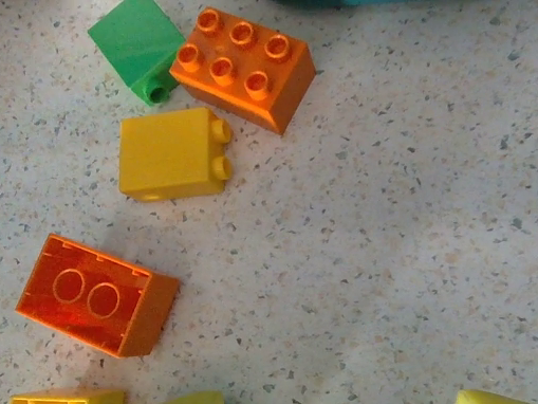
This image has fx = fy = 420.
Would the yellow lego seen at (172, 153) make it through a 70 mm-wide passage? (yes/no)
Yes
Would the orange lego seen at (236, 63) make it through a 70 mm-wide passage? (yes/no)
Yes
Longest side of the orange lego seen at (236, 63) — how long? Report lengths in mm.
Looks like 49 mm.
What's the depth of the yellow lego seen at (172, 153) in this frame? Report lengths in mm.
162 mm or so.
How far is the green lego seen at (134, 36) from the yellow lego seen at (172, 153)? Report lengths in mm.
Around 58 mm.
